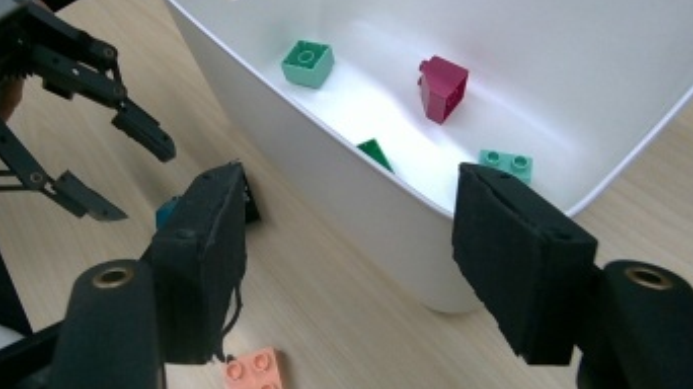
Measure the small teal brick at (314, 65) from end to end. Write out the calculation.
Actual size: about 3.7 cm
Opposite edges: (287, 58), (330, 69)
Size in pixels = sqrt((330 - 287)^2 + (69 - 58)^2) = 44 px
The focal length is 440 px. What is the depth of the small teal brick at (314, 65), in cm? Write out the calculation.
Depth = focal length * actual size / size in pixels = 440 * 3.7 / 44 = 37.0 cm
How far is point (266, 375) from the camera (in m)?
0.245
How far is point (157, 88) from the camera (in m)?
0.401
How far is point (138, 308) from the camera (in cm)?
6.2
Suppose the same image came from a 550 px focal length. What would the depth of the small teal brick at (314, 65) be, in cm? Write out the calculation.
Depth = focal length * actual size / size in pixels = 550 * 3.7 / 44 = 46.2 cm
